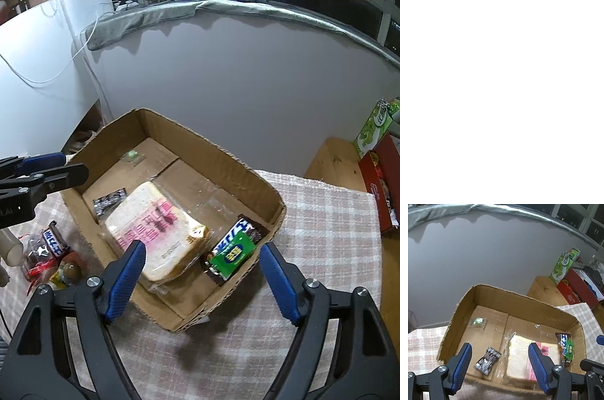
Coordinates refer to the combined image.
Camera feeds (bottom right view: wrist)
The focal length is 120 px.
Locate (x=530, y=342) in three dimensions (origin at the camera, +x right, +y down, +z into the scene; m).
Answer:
(0.045, 0.073, 0.205)

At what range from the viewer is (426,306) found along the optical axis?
653 millimetres

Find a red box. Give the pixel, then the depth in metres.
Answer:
[578,288], 0.700 metres

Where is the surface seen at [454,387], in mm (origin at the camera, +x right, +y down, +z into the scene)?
(-33, 54, 57)

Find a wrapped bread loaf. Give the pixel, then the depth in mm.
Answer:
(520, 358), 182 mm

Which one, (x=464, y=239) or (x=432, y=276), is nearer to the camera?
(x=464, y=239)

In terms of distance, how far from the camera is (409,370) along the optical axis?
14.1cm

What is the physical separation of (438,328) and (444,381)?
0.628 ft

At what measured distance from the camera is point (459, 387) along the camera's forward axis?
64 mm

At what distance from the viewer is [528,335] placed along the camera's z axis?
251 mm

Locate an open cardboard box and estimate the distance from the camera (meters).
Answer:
[471,300], 0.241 meters

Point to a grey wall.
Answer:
(473,252)

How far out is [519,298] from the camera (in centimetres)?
24.2

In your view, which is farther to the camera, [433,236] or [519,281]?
[519,281]

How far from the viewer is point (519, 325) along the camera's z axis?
0.264m

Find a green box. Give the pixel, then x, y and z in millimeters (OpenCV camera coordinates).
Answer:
(564, 264), at (419, -279, 765)

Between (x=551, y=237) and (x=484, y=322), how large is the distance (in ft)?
2.143

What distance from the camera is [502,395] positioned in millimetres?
163

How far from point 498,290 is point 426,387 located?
206 mm

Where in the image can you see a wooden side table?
[543, 289]

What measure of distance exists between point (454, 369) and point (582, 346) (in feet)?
0.801

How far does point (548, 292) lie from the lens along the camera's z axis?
0.783 m

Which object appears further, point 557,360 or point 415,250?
point 415,250
